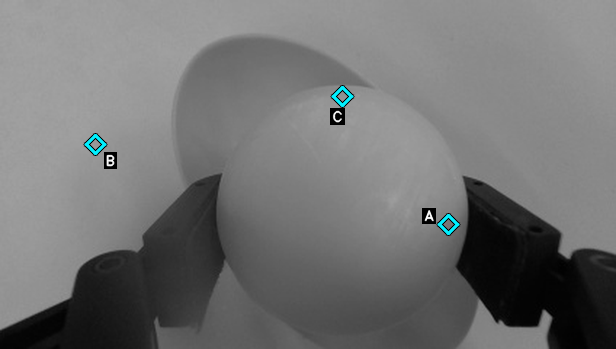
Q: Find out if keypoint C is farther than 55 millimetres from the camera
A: yes
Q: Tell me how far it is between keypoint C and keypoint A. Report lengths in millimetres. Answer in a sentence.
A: A straight line from keypoint C to keypoint A would be 37 millimetres long.
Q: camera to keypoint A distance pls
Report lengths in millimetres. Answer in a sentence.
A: From the viewpoint of this photo, keypoint A is 68 millimetres away.
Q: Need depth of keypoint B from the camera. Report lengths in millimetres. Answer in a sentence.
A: The camera sees keypoint B at a depth of 167 millimetres.
